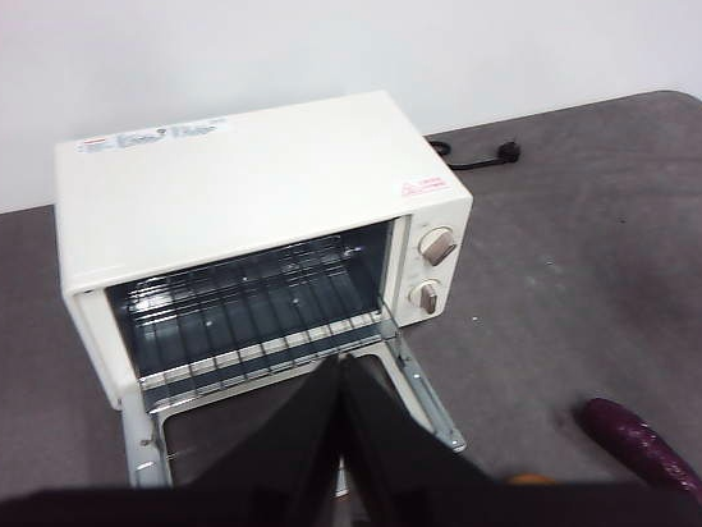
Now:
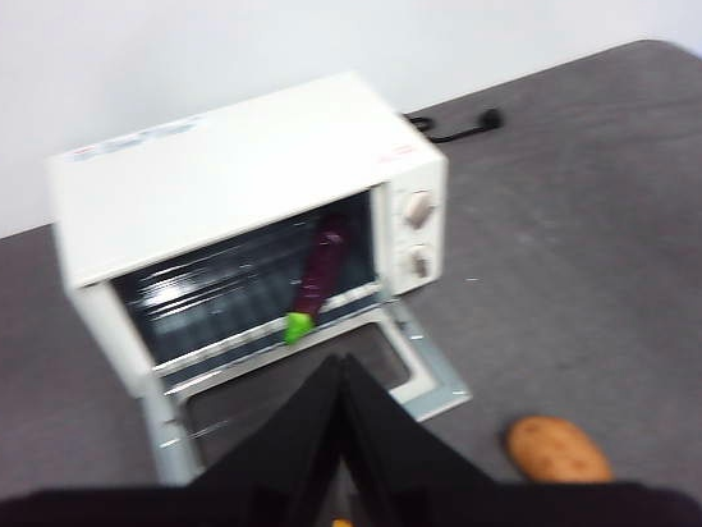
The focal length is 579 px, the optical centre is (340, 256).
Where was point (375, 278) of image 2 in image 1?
[380, 308]
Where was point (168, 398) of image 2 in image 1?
[149, 415]
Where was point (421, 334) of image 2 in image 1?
[421, 372]
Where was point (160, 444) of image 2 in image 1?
[137, 464]
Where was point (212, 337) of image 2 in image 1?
[204, 351]
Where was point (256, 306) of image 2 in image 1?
[252, 323]
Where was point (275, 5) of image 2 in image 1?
[305, 11]
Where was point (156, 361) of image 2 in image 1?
[141, 372]
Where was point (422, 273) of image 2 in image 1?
[431, 309]
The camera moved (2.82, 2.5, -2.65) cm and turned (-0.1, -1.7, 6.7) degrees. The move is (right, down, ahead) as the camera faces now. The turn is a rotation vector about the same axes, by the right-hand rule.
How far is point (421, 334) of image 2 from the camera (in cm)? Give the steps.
In image 1: (421, 372)
Lens distortion: small
Corrected for the turn = (421, 372) rotated by (0.1, 1.7, -6.7) degrees = (452, 360)
Parallax in x = 452 − 421 = 31 px
Pixels from centre = 452 − 340 = 112 px
Depth = (focal length × move right − pixels from centre × move ahead) / parallax = (579 × 2.82 − 112 × (-2.65)) / 31 = (1632.78 − (-296.8)) / 31 = 1929.58 / 31 = 62.2 cm
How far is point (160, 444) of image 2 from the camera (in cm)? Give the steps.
In image 1: (137, 464)
Lens distortion: small
Corrected for the turn = (137, 464) rotated by (0.1, 1.7, -6.7) degrees = (181, 482)
Parallax in y = 482 − 444 = 38 px
Pixels from centre = 482 − 256 = 226 px
Depth = (focal length × move down − pixels from centre × move ahead) / parallax = (579 × 2.5 − 226 × (-2.65)) / 38 = (1447.5 − (-598.9)) / 38 = 2046.4 / 38 = 53.9 cm
